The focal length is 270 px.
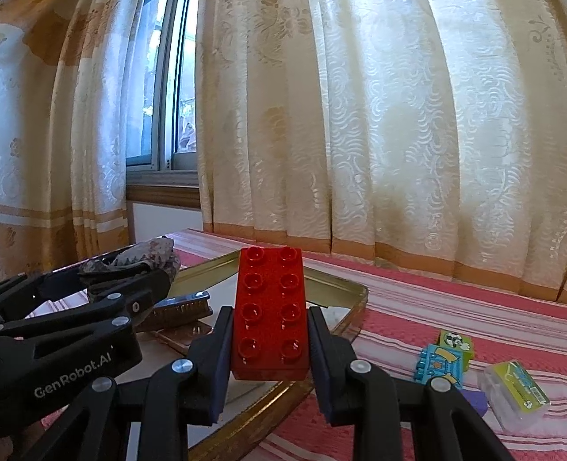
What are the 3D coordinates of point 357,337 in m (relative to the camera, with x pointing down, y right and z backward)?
(0.120, 0.086, -0.285)

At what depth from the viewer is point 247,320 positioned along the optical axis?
4.07 inches

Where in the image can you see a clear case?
[513,392]

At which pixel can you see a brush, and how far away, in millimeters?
(178, 307), 243 millimeters

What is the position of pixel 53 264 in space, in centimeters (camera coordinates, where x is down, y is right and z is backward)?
(13.1, -96.6, -83.2)

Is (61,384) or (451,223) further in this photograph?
(451,223)

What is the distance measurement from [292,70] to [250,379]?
1.724 feet

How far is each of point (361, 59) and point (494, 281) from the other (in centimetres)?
49.2

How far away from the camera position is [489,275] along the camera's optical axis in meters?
0.396

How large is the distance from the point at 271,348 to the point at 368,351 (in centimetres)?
20.4

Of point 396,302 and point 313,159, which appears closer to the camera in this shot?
point 396,302

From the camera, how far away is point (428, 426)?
0.165ft

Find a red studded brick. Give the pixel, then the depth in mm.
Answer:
[270, 316], 109 mm

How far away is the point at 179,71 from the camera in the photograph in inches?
33.37

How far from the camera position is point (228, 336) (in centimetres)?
9.4

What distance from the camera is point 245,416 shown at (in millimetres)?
128

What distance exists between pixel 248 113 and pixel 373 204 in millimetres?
310

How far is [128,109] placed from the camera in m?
0.827

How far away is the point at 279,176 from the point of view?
0.557m
